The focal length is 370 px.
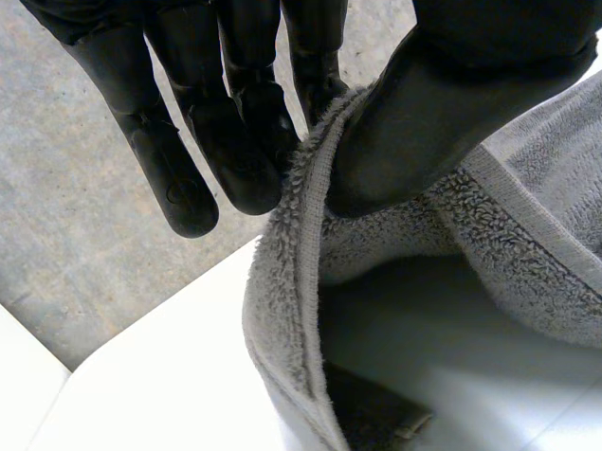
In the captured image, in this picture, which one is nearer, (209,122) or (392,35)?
(209,122)

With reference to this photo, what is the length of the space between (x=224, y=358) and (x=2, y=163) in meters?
0.447

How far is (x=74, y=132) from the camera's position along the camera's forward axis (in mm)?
556

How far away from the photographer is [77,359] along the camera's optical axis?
23.76 inches

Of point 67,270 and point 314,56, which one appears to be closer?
point 314,56

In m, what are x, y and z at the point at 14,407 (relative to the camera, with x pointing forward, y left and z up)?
(0.461, 0.358, -0.228)

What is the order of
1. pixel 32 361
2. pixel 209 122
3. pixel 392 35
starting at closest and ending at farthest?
pixel 209 122, pixel 32 361, pixel 392 35

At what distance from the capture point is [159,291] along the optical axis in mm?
629

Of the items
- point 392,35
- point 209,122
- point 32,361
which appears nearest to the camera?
point 209,122

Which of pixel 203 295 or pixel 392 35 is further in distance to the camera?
pixel 392 35

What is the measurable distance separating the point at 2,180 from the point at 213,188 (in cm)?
30.2

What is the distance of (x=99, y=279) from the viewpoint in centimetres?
59.9

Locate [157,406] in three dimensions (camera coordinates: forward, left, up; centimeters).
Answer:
(36.5, 14.2, -18.0)

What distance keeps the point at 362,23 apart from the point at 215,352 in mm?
585

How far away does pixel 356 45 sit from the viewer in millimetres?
653

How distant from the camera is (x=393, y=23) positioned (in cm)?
66.3

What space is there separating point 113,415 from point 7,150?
410 mm

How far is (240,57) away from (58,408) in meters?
0.553

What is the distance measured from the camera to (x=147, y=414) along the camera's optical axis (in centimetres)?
36.3

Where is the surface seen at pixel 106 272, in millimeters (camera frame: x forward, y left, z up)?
(600, 315, -76)

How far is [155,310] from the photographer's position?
617mm

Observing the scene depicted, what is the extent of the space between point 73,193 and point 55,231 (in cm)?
6.5

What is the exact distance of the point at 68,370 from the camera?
587 millimetres
